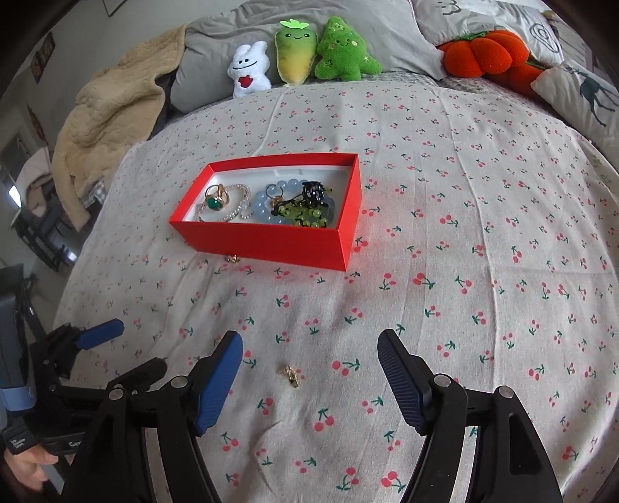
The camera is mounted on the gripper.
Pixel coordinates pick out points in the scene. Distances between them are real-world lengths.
Query: What distance separates the point at (x=139, y=399) from the point at (x=132, y=350)?
Result: I get 19.4 cm.
Query: How far into the scene is the point at (x=132, y=350), counting from the camera?
Result: Estimated at 19.8 cm.
Query: How much farther off is the point at (x=442, y=242) than the point at (x=464, y=292)?
Result: 3.1 cm behind.
Query: How much extra distance from the camera does the point at (x=463, y=288) have compared with the point at (x=139, y=399)?
Result: About 10.0 cm.
Query: Can you tell me which is farther away, the point at (x=307, y=303) or the point at (x=392, y=363)?
Result: The point at (x=307, y=303) sits farther back.
Query: What is the direct line distance between the point at (x=464, y=292) and the point at (x=392, y=363)?
Result: About 11.4 cm.
Query: what's the real distance the point at (x=442, y=242) to the point at (x=463, y=288)
Result: Best guess: 4.9 cm.
